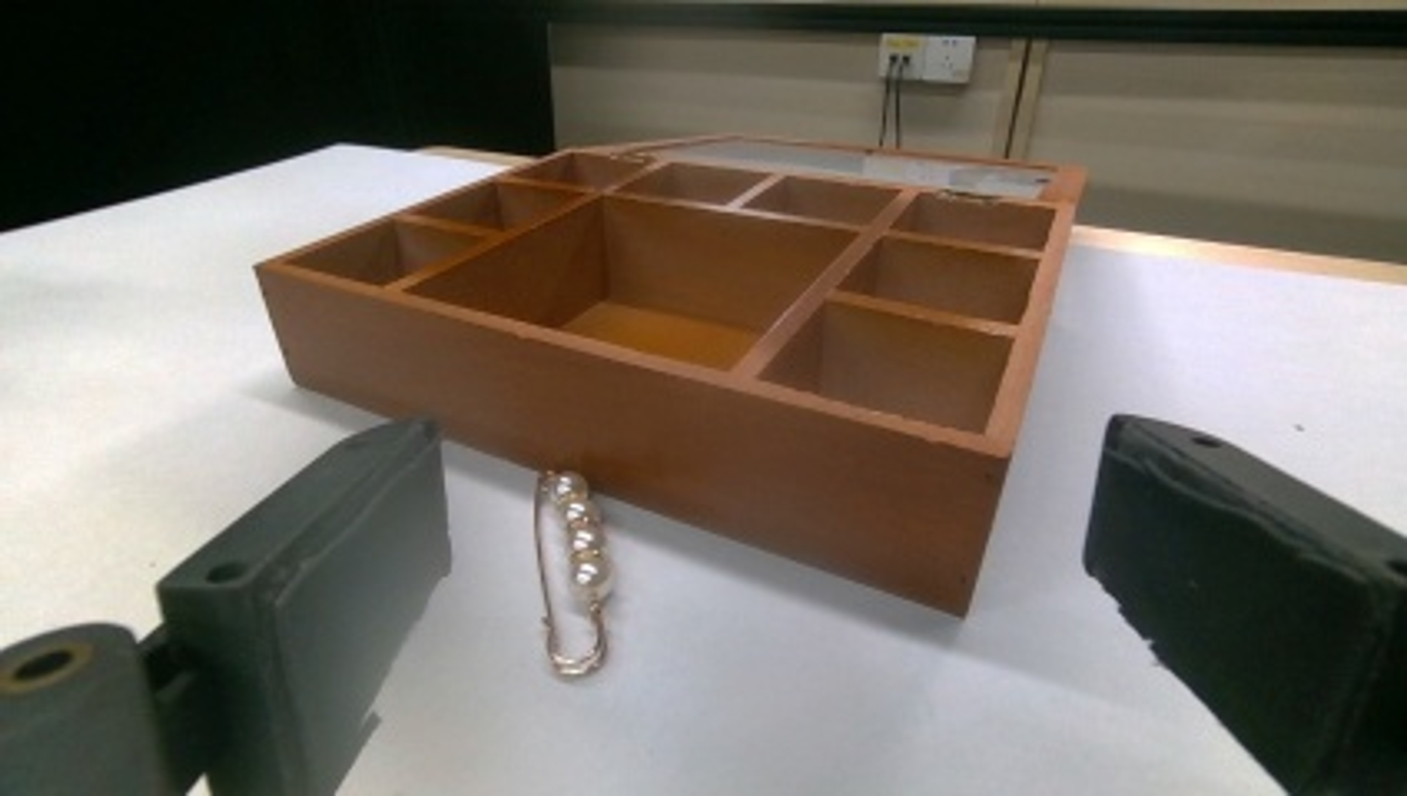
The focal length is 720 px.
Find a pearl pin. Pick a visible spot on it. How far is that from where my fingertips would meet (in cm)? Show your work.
Where the fingertips would meet: pixel (759, 439), depth ≈ 11.2 cm
Pearl pin: pixel (575, 568), depth ≈ 19.6 cm
Ahead = object depth - fingertip depth = 19.6 - 11.2 = 8.4 cm
Right of the fingertips ≈ -4.3 cm
Down from the fingertips ≈ 4.0 cm
Straight-line distance = √(ahead² + right² + down²) = √(8.4² + (-4.3)² + 4.0²) = 10.2 cm
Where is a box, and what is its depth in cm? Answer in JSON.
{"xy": [665, 449], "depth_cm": 20.2}
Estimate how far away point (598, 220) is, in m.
0.324
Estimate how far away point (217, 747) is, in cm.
6.1
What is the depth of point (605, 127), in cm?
174.7
